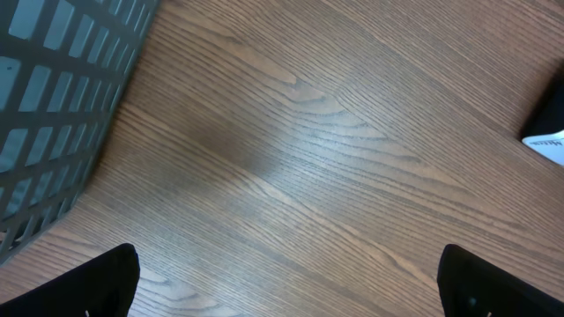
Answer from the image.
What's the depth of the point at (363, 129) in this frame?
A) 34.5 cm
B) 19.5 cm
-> A) 34.5 cm
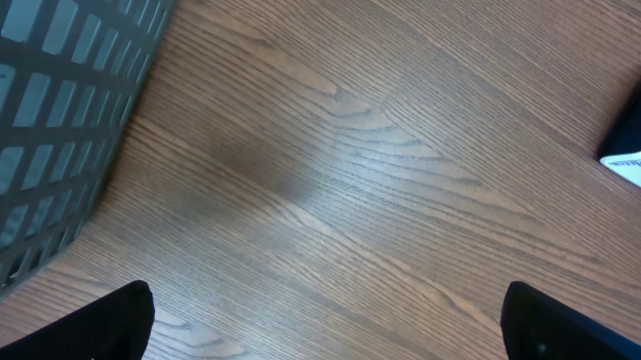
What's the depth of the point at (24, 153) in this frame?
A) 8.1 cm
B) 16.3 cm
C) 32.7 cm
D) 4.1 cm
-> B) 16.3 cm
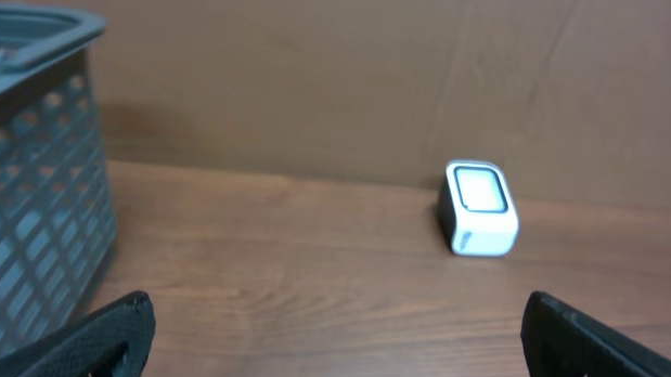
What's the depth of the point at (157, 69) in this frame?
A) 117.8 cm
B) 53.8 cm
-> B) 53.8 cm
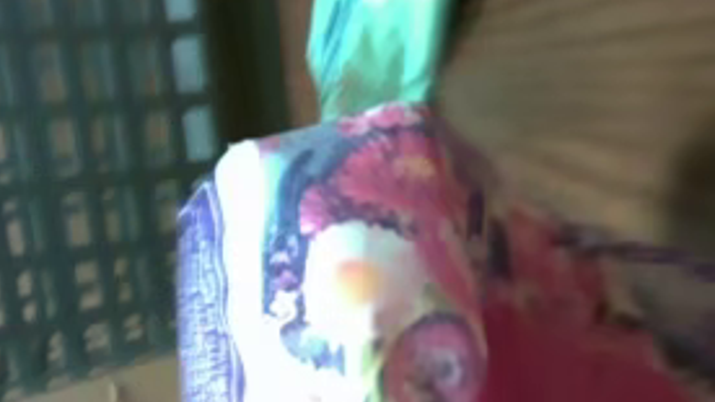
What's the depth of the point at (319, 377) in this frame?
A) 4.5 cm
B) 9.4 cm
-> B) 9.4 cm
